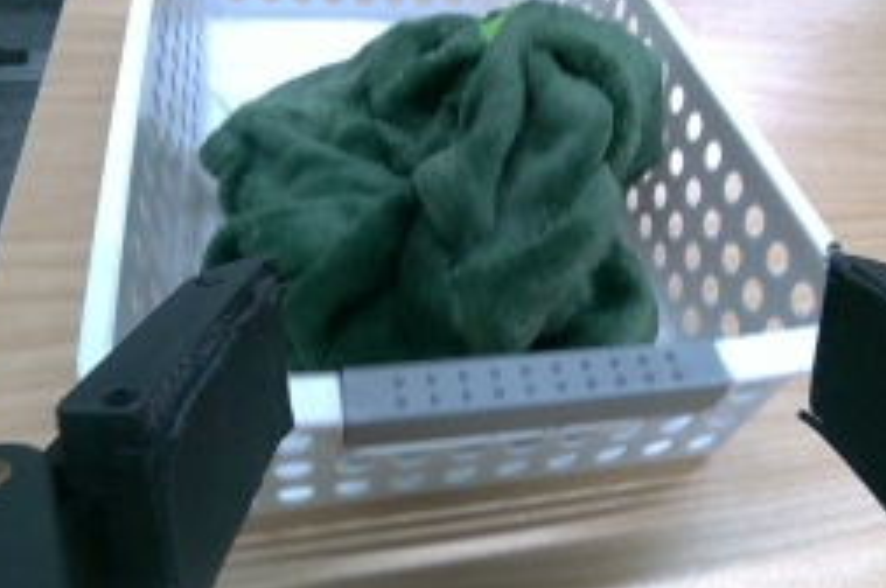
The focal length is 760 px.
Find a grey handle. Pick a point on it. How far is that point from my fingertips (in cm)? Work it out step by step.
Where the fingertips would meet: pixel (538, 309), depth ≈ 11.4 cm
Grey handle: pixel (464, 397), depth ≈ 14.7 cm
Forward = object depth - fingertip depth = 14.7 - 11.4 = 3.3 cm
Right of the fingertips ≈ -1.1 cm
Down from the fingertips ≈ 1.9 cm
Distance = √(forward² + right² + down²) = √(3.3² + (-1.1)² + 1.9²) = 4.0 cm
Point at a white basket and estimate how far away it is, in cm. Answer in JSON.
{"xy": [264, 1], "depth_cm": 34.1}
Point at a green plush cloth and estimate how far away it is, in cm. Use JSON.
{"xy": [428, 169], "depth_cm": 18.9}
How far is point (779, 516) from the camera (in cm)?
22.3
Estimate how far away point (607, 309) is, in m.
0.209
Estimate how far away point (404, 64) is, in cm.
26.3
